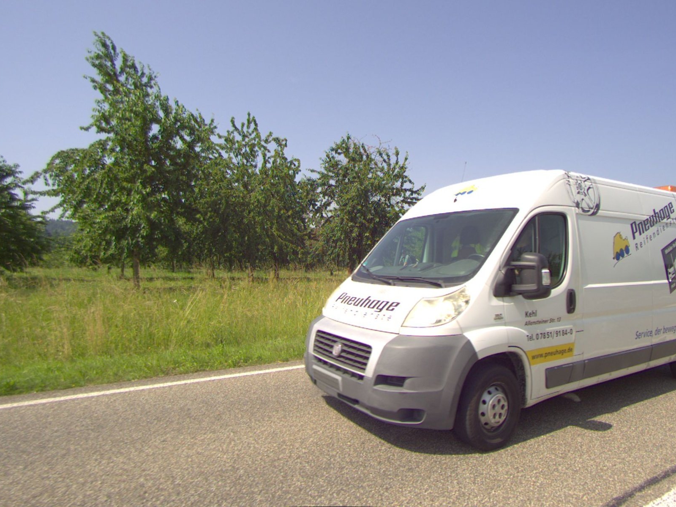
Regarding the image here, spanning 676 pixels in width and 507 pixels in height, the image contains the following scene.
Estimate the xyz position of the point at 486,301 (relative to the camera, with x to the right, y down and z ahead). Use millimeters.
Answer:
(1476, 460, 4149)

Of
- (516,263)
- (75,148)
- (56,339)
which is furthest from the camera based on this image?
(75,148)

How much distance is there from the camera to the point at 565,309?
398 cm

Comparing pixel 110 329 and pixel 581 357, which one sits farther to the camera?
pixel 110 329

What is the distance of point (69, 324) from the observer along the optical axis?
736cm

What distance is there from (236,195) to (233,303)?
29.2 ft

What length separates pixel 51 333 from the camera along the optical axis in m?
6.99

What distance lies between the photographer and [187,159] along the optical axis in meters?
15.8

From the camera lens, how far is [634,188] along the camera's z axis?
4.80 meters

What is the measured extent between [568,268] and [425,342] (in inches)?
62.1

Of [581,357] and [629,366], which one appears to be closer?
[581,357]

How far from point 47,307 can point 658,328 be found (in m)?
9.23

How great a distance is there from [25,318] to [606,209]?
31.0ft

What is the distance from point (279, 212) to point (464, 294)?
14.4 meters

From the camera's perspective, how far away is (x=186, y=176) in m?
17.2

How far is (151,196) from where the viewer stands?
1518cm

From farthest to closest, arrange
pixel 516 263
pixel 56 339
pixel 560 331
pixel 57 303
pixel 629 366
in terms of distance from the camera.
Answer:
pixel 57 303 > pixel 56 339 > pixel 516 263 > pixel 629 366 > pixel 560 331

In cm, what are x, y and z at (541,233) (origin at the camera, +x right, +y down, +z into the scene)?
(271, -25, 555)

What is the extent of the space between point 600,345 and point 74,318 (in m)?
8.55

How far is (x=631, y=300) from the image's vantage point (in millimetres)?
4601

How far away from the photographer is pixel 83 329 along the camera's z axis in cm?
773

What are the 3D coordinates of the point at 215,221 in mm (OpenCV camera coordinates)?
(-4839, -1226, 16378)
